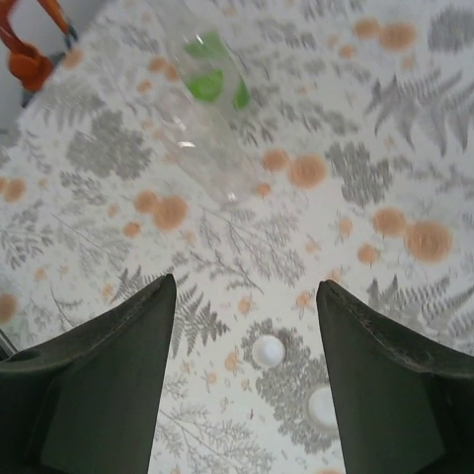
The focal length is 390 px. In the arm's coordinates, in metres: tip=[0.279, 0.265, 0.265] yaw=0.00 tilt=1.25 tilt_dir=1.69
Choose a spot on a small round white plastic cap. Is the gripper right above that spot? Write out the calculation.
Small round white plastic cap: at (269, 350)
Where the gripper would land: (334, 345)
Gap right in the picture ~ -0.064 m
Gap up in the picture ~ -0.003 m
Picture right, in the arm's axes = (cos(yaw), sin(yaw)) = (cos(0.00), sin(0.00)) = (1.000, 0.000)
Picture up, in the arm's axes = (-sin(yaw), cos(yaw)) = (0.000, 1.000)
Move = gap right * picture right + gap up * picture up = -0.064 * (1.000, 0.000) + (-0.003) * (0.000, 1.000) = (-0.064, -0.003) m
New position = tip + move = (0.279, 0.265) + (-0.064, -0.003) = (0.215, 0.262) m
Distance to move = sqrt((-0.064)**2 + (-0.003)**2) = 0.064 m
Lined up (within 0.02 m)? 0.064 >= 0.02, so no
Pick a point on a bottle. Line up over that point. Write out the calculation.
Bottle: at (204, 64)
Where the gripper would land: (334, 345)
Gap right in the picture ~ -0.096 m
Gap up in the picture ~ 0.267 m
Picture right, in the arm's axes = (cos(yaw), sin(yaw)) = (cos(0.00), sin(0.00)) = (1.000, 0.000)
Picture up, in the arm's axes = (-sin(yaw), cos(yaw)) = (0.000, 1.000)
Move = gap right * picture right + gap up * picture up = -0.096 * (1.000, 0.000) + 0.267 * (0.000, 1.000) = (-0.096, 0.267) m
New position = tip + move = (0.279, 0.265) + (-0.096, 0.267) = (0.183, 0.532) m
Distance to move = sqrt((-0.096)**2 + 0.267**2) = 0.284 m
Lined up before moving (within 0.02 m)? 0.284 >= 0.02, so no
